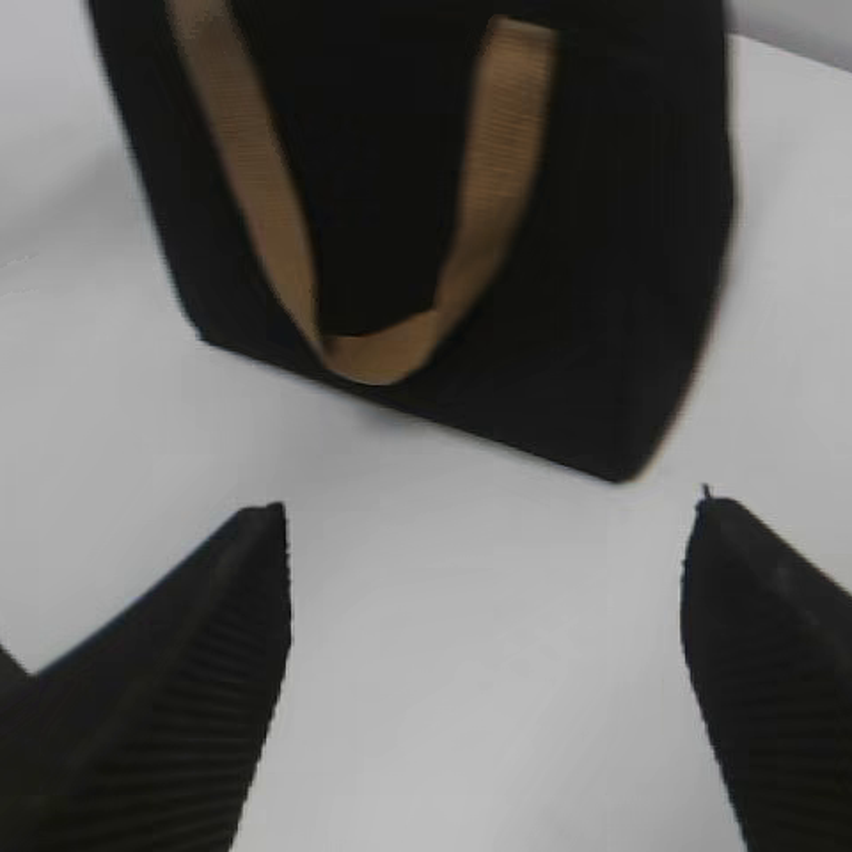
Q1. How far is the bag at pixel (542, 231) beyond where the jaws currently end, along the gripper axis? (in m)
A1. 0.202

Q2. Looking at the image, is the bag at pixel (542, 231) situated on the gripper's left or right?
A2. right

